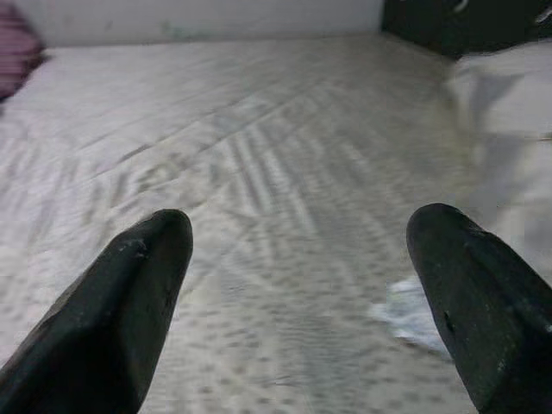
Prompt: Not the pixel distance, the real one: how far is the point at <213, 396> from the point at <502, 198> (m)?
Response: About 0.357 m.

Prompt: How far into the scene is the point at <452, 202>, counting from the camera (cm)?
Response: About 49.1 cm.

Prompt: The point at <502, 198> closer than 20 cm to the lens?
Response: No.

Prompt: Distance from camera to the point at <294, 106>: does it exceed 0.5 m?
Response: Yes.

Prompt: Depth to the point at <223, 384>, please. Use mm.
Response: About 286 mm.

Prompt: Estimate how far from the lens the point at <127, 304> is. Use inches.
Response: About 2.4 in.

